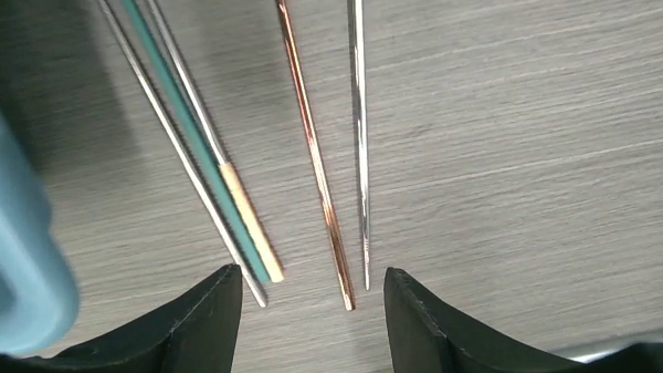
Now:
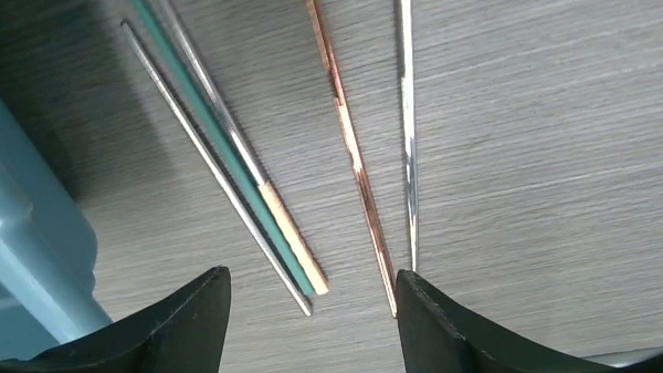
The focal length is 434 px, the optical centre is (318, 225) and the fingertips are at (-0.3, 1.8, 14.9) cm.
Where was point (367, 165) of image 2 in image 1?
[323, 149]
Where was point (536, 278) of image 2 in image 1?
[478, 269]
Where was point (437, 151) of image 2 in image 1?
[386, 138]
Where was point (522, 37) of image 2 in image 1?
[455, 36]
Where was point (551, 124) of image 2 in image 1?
[484, 117]
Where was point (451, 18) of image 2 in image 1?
[396, 15]
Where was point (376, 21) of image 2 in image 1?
[332, 13]
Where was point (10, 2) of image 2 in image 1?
out of view
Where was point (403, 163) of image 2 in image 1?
[356, 148]
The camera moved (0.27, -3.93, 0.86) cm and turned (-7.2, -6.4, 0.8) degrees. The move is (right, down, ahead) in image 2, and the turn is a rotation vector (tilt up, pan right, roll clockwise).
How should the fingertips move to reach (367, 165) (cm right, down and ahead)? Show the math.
Same point in image 1: (323, 149)
Lens distortion: small
With the camera's turn undone = (323, 149) rotated by (7.2, 6.4, -0.8) degrees = (371, 90)
Parallax in y = 90 - 165 = -75 px
Pixels from centre = 90 - 225 = -135 px
Depth = (focal length * move down - pixels from centre * move ahead) / parallax = (434 * (-3.93) - (-135) * 0.86) / (-75) = (-1705.62 - (-116.1)) / (-75) = -1589.52 / (-75) = 21.2 cm
Right of the camera = (x - centre x) * depth / focal length = (367 - 318) * 21.2 / 434 = 2.4 cm
Down from the camera = (y - centre y) * depth / focal length = (165 - 225) * 21.2 / 434 = -2.9 cm
Offset = (right, down, depth) - fingertips = (2.4, -2.9, 21.2) - (-0.3, 1.8, 14.9) = (2.7, -4.7, 6.3) cm
Between the fingers? no
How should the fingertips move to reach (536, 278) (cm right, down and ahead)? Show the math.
Same point in image 1: (478, 269)
Lens distortion: small
With the camera's turn undone = (478, 269) rotated by (7.2, 6.4, -0.8) degrees = (535, 212)
Parallax in y = 212 - 278 = -66 px
Pixels from centre = 212 - 225 = -13 px
Depth = (focal length * move down - pixels from centre * move ahead) / parallax = (434 * (-3.93) - (-13) * 0.86) / (-66) = (-1705.62 - (-11.18)) / (-66) = -1694.44 / (-66) = 25.7 cm
Right of the camera = (x - centre x) * depth / focal length = (536 - 318) * 25.7 / 434 = 12.9 cm
Down from the camera = (y - centre y) * depth / focal length = (278 - 225) * 25.7 / 434 = 3.1 cm
Offset = (right, down, depth) - fingertips = (12.9, 3.1, 25.7) - (-0.3, 1.8, 14.9) = (13.2, 1.3, 10.8) cm
Between the fingers? no
